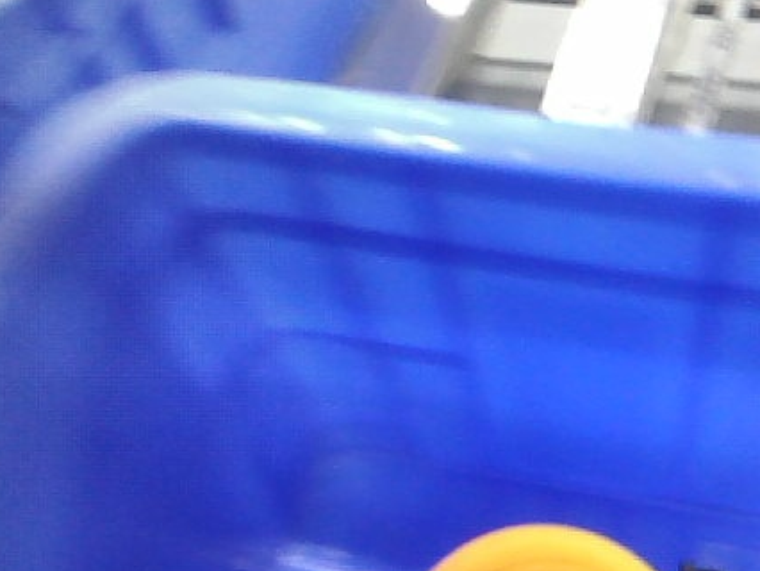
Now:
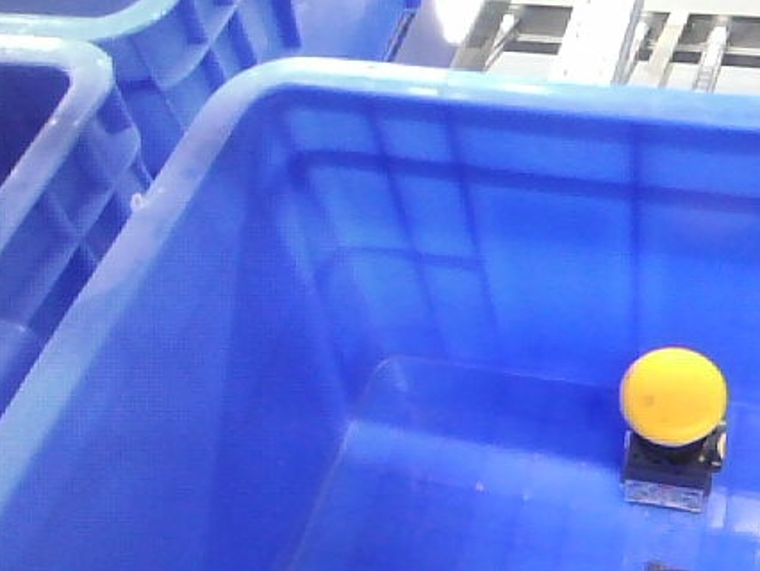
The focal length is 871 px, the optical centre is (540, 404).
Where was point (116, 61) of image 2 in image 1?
out of view
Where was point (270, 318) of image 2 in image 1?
[156, 457]
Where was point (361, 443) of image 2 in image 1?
out of view
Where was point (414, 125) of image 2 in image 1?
[367, 185]
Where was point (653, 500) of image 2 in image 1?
out of view
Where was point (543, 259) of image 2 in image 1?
[560, 362]
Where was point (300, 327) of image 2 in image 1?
[209, 452]
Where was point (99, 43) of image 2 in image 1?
out of view
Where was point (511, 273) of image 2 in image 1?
[513, 375]
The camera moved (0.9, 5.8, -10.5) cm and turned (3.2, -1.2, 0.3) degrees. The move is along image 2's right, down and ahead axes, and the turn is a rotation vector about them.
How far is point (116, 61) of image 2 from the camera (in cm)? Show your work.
Match in image 1: out of view, so can't triangulate
Depth by eye ≈ 32.2 cm
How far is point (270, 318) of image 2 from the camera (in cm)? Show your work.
Match in image 1: (156, 457)
Lens distortion: small
Corrected for the turn = (156, 457) rotated by (-3.2, 1.2, -0.3) degrees = (176, 507)
Shift in y = 507 - 318 = 189 px
Pixels from centre = 507 - 404 = 103 px
Depth = (focal length * move down - pixels from centre * move ahead) / shift = (871 * 5.8 - 103 * (-10.5)) / 189 = (5051.8 - (-1081.5)) / 189 = 6133.3 / 189 = 32.5 cm
